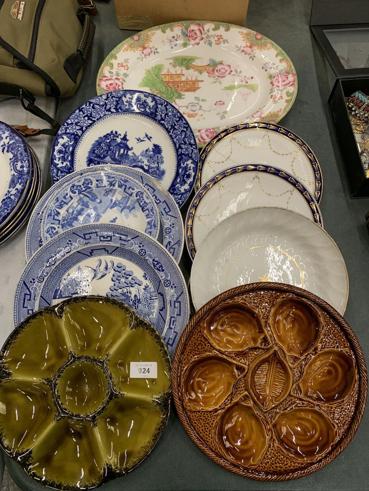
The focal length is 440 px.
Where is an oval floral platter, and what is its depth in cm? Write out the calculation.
Pixel: (205, 73)
Edge pixels: (105, 59), (295, 87)
Apparent size = sqrt((295 - 105)**2 + (87 - 59)**2) = 192 px
Actual size ~ 38.2 cm
Depth = focal length * actual size / apparent size = 440 * 38.2 / 192 = 87.5 cm
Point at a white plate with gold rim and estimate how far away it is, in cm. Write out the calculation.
Pixel: (268, 257)
Edge pixels: (196, 254), (344, 261)
Apparent size = sqrt((344 - 196)**2 + (261 - 254)**2) = 148 px
Actual size ~ 22.2 cm
Depth = focal length * actual size / apparent size = 440 * 22.2 / 148 = 66.0 cm
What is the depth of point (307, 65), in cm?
91.5
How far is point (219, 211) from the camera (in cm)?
71.5
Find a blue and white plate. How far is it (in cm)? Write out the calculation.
Pixel: (108, 276)
Edge pixels: (27, 264), (186, 288)
Apparent size = sqrt((186 - 27)**2 + (288 - 264)**2) = 161 px
Actual size ~ 22.7 cm
Depth = focal length * actual size / apparent size = 440 * 22.7 / 161 = 62.0 cm
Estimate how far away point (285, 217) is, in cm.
64.5
